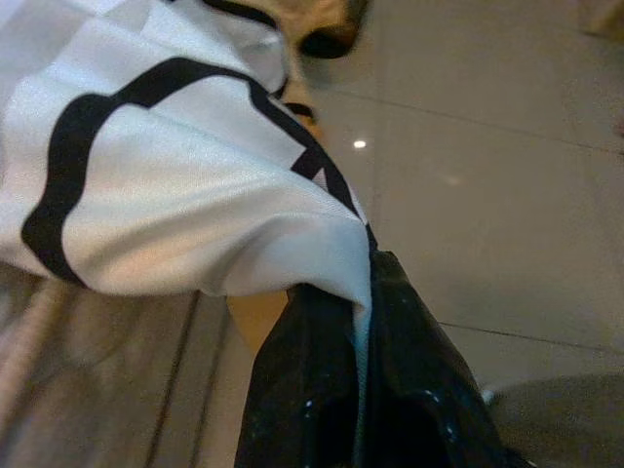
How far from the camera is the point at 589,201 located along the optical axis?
2.960ft

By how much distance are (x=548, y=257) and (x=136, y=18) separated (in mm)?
902

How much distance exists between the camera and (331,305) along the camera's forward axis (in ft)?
0.23

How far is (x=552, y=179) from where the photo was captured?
90.6cm

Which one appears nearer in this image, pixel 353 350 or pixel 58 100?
pixel 353 350

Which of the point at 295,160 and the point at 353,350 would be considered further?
the point at 295,160

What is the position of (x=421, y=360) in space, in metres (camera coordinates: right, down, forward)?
(0.016, 0.020, 0.061)

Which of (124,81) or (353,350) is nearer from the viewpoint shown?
(353,350)

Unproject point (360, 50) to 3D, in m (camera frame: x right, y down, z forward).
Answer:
(0.109, -0.447, 0.960)

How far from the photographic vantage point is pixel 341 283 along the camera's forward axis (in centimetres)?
7.0

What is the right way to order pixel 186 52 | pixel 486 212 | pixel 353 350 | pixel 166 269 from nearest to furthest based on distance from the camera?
pixel 353 350
pixel 166 269
pixel 186 52
pixel 486 212

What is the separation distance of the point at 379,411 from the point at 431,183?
82.9 cm

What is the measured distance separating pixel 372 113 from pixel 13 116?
0.86m

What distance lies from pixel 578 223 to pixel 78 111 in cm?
100.9

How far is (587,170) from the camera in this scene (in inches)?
36.96

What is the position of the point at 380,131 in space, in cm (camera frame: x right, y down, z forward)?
(14.4, -22.7, 87.4)

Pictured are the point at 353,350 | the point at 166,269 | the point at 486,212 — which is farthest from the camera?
the point at 486,212

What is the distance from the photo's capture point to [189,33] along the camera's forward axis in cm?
11.0

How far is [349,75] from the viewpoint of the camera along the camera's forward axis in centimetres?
92.0

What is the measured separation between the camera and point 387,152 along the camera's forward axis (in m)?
0.86

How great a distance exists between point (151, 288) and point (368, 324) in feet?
0.16

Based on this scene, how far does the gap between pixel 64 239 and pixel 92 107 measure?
31 millimetres

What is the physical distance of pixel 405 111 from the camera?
2.977ft
